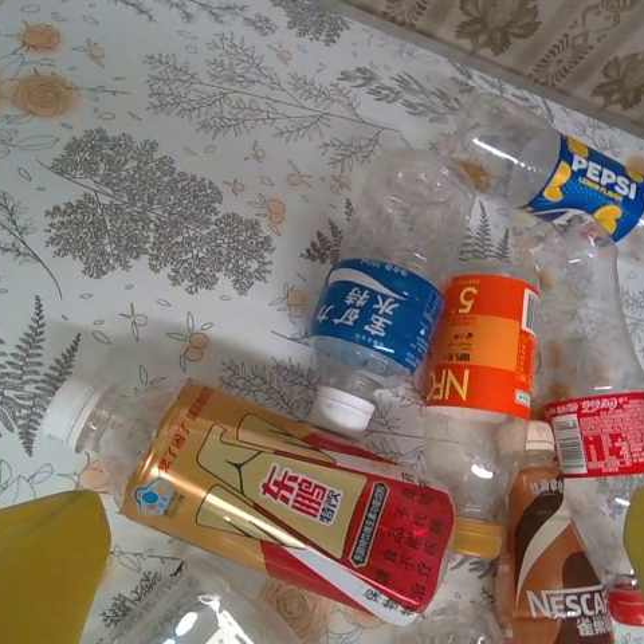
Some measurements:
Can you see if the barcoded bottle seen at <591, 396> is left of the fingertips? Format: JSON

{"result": false}

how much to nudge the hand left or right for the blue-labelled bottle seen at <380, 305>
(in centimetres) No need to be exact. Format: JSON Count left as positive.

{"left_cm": -1}

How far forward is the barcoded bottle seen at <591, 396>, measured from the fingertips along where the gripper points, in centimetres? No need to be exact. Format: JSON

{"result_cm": 19}

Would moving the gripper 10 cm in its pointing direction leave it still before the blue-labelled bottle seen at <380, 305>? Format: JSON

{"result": true}

